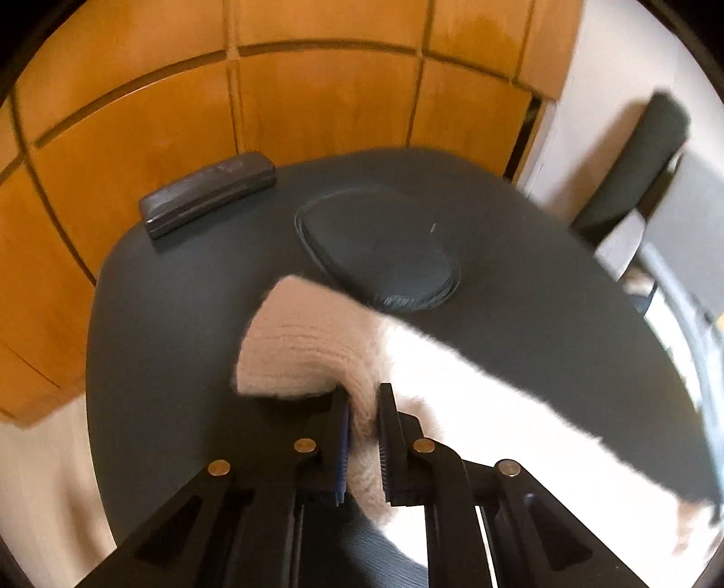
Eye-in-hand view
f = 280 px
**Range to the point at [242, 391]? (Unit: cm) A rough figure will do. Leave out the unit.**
14

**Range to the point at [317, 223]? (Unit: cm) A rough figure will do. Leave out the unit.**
23

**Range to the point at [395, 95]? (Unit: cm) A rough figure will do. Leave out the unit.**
50

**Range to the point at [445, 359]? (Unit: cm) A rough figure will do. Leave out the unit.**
16

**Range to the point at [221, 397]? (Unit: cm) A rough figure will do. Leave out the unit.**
14

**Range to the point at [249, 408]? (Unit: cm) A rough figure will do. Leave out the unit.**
14

